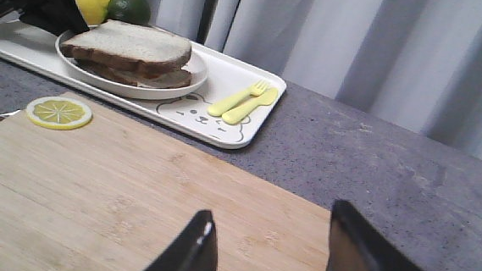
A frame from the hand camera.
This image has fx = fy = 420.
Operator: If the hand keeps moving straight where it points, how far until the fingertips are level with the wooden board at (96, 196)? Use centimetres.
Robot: Close to 20.1 centimetres.
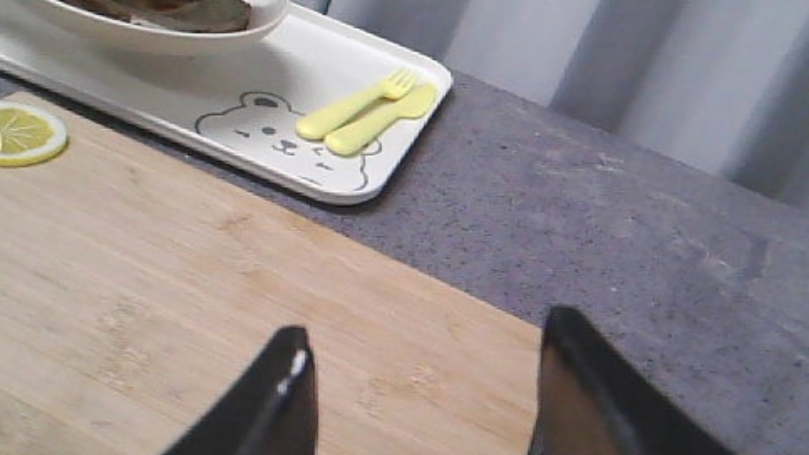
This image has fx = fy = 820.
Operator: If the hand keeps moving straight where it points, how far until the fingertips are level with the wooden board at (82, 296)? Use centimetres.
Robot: Close to 20.2 centimetres.
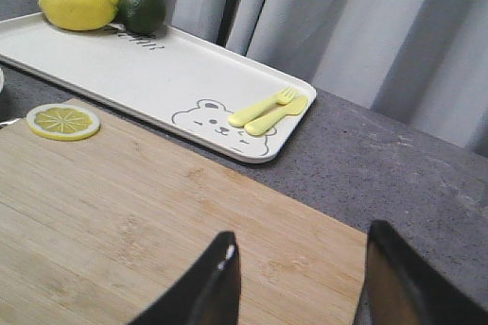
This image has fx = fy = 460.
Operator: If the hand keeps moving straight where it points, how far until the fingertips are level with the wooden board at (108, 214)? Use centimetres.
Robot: Close to 20.3 centimetres.
